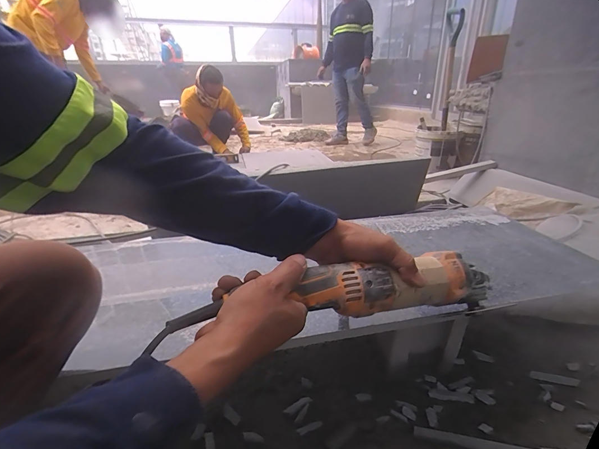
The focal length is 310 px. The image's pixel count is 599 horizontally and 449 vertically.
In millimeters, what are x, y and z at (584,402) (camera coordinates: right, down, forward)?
(515, 322, 537)

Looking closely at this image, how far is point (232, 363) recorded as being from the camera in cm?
25.4

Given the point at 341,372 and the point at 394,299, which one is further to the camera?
the point at 341,372

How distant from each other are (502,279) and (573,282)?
0.124 m

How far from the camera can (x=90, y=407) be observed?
0.212 m

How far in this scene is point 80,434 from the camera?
194 mm

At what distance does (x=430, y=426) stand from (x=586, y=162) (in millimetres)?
1151

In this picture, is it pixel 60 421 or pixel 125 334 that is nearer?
pixel 60 421

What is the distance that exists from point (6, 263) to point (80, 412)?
0.204 m

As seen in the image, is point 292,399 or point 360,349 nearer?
point 292,399

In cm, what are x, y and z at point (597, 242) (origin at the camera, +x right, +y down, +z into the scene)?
(81.7, 5.2, 82.7)

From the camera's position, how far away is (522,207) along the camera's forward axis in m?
1.150

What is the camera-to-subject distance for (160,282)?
58.0 centimetres

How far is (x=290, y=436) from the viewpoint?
50.0 centimetres

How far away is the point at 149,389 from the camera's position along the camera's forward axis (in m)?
0.226

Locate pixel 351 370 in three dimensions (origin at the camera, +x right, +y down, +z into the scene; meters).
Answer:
(0.105, 0.293, 0.613)

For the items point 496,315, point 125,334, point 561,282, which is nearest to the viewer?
point 125,334

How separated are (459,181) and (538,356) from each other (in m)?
1.094

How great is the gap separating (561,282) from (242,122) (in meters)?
2.472

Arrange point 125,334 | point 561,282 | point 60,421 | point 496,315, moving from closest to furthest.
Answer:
1. point 60,421
2. point 125,334
3. point 561,282
4. point 496,315

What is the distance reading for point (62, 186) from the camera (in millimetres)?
274

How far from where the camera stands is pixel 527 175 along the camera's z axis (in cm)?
129.8

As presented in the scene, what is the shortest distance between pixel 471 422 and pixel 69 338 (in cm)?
59.7
